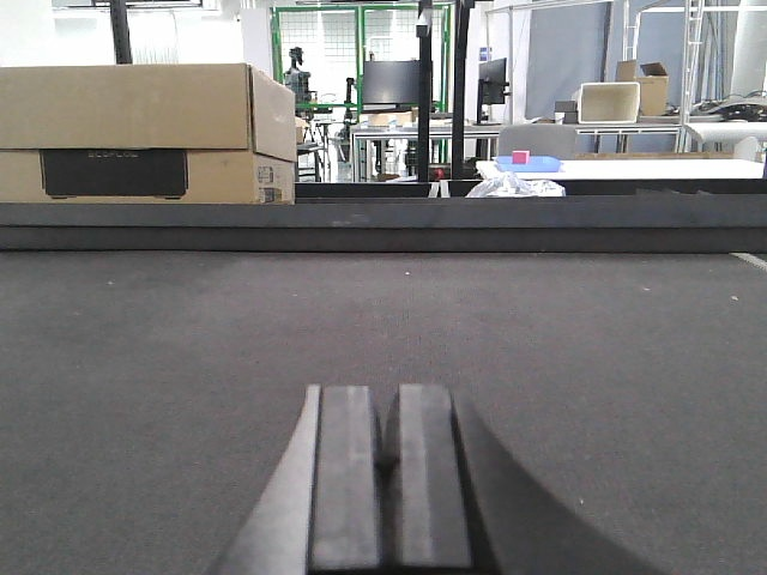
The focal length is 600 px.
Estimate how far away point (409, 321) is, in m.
0.644
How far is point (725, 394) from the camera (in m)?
0.479
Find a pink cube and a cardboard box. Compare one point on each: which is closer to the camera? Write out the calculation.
Pink cube: pixel (518, 158), depth: about 217.2 cm
Cardboard box: pixel (189, 132), depth: about 92.5 cm
Depths: 92.5 < 217.2
Answer: cardboard box
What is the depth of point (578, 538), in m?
0.075
